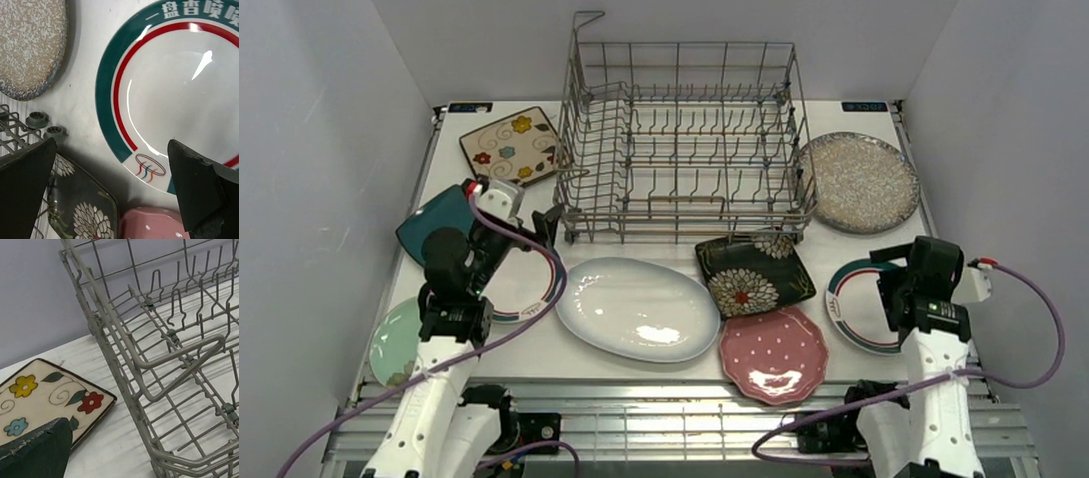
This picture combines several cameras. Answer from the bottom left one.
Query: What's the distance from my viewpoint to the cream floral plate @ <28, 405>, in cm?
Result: approx. 54.6 centimetres
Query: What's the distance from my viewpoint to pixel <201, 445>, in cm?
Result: approx. 40.7 centimetres
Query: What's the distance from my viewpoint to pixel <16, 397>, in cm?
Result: approx. 56.6 centimetres
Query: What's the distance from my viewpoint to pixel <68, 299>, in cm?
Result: approx. 62.0 centimetres
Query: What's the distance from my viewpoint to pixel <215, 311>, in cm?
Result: approx. 59.7 centimetres
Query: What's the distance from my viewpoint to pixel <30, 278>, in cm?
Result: approx. 58.2 centimetres
